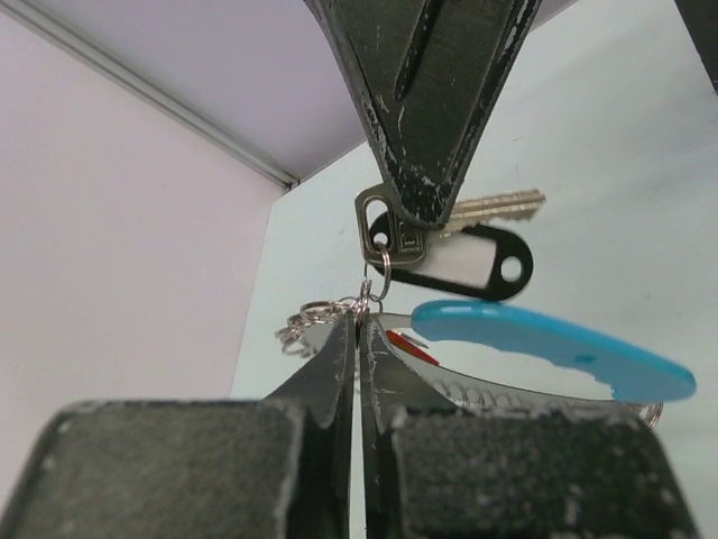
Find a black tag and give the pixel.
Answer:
(448, 258)

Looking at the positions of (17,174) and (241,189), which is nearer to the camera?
(17,174)

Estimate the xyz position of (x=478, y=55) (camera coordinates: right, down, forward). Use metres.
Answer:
(0.031, -0.058, 0.115)

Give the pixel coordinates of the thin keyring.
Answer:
(385, 267)

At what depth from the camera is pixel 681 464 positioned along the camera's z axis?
0.281 m

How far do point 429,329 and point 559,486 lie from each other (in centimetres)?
12.1

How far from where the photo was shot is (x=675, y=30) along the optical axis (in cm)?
41.5

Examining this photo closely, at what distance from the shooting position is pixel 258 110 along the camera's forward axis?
80.7 centimetres

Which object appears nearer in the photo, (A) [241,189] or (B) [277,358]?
(B) [277,358]

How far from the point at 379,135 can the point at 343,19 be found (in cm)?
3.0

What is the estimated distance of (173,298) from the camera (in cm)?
69.7

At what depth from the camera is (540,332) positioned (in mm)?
148

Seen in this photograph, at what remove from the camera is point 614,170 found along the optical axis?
1.314 feet

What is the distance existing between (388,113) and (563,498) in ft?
0.350

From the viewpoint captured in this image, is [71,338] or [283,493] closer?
[283,493]

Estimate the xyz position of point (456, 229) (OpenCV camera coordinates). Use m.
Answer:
(0.029, -0.013, 0.137)

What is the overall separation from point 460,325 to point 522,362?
27.0cm

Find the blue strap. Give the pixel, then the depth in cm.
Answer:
(540, 343), 15.2 cm

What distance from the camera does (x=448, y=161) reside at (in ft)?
0.396

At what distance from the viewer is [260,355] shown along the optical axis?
0.699 metres
